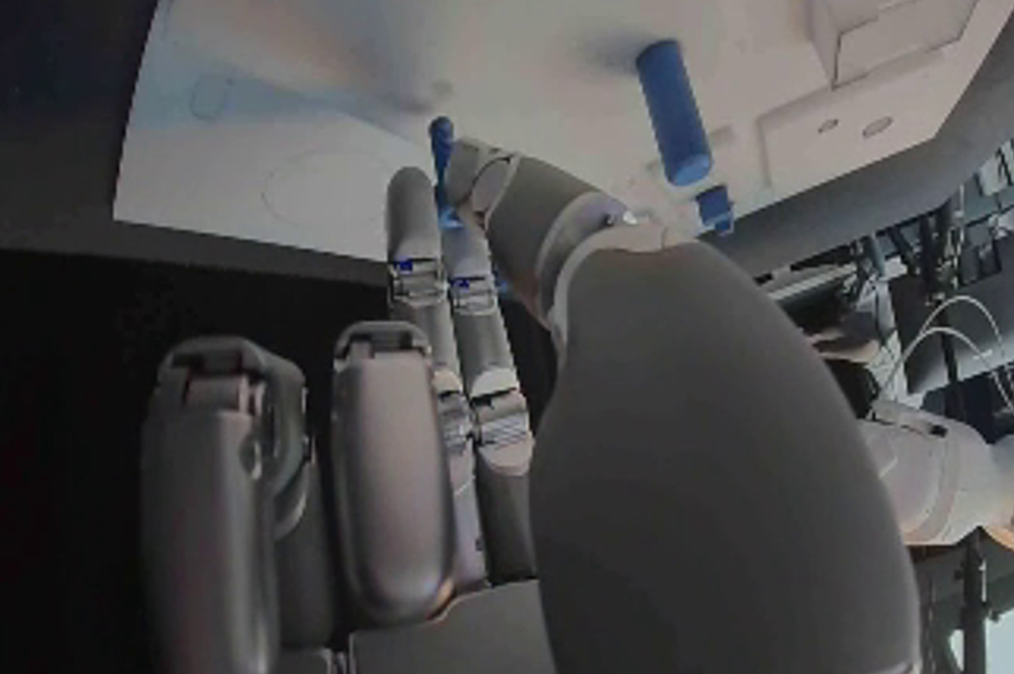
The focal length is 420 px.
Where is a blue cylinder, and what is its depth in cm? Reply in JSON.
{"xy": [669, 92], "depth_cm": 12.7}
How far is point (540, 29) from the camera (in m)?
0.12
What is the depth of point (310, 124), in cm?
13.0
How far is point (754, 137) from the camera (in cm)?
22.0
